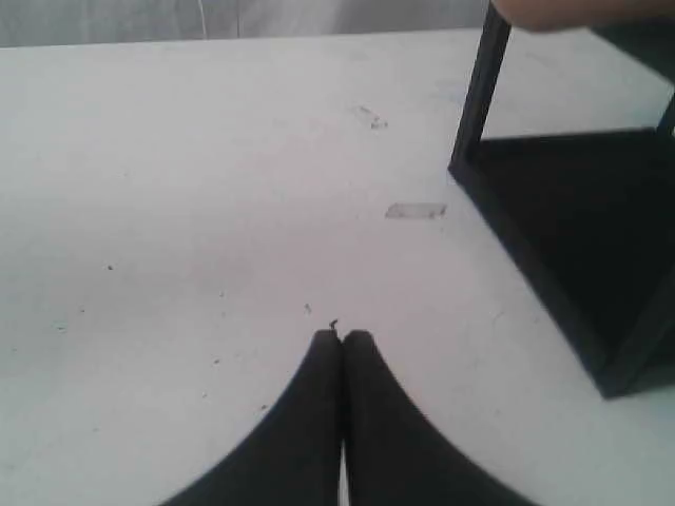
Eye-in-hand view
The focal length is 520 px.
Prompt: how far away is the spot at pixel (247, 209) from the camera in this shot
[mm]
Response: Seen from the camera, the spot at pixel (247, 209) lies at a depth of 403 mm.

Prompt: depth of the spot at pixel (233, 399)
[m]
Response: From the lens, the spot at pixel (233, 399) is about 0.27 m away.

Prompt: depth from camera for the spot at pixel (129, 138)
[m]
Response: The spot at pixel (129, 138) sits 0.47 m from the camera.

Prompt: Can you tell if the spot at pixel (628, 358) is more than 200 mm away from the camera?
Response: yes

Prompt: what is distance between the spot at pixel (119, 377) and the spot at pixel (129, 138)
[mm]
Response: The distance from the spot at pixel (119, 377) to the spot at pixel (129, 138) is 263 mm.

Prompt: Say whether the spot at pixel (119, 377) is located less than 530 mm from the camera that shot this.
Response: yes

